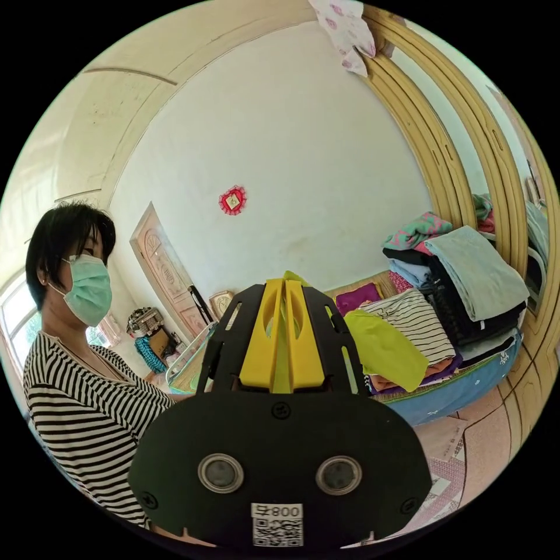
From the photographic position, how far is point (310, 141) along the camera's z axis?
1.185 metres

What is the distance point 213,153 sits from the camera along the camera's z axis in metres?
1.424

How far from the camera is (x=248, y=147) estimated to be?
1344 mm

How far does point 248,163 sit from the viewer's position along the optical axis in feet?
4.689

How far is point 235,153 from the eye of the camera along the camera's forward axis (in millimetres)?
1396

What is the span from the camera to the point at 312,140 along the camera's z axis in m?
1.183
